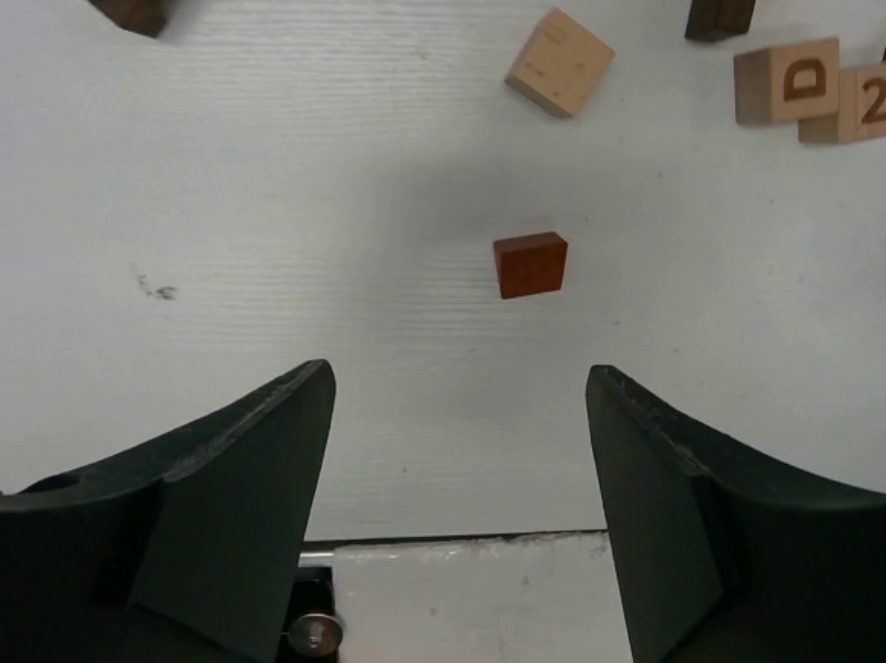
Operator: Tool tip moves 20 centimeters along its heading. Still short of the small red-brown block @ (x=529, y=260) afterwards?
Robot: No.
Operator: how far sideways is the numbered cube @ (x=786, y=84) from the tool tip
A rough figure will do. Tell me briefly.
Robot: 13 centimeters to the right to line up with the numbered cube @ (x=786, y=84).
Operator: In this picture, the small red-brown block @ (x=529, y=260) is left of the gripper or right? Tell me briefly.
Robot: Going by the photo, right.
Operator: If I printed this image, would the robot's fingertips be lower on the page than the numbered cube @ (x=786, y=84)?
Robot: Yes.
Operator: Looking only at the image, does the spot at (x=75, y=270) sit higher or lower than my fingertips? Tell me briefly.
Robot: The spot at (x=75, y=270) is higher in the image.
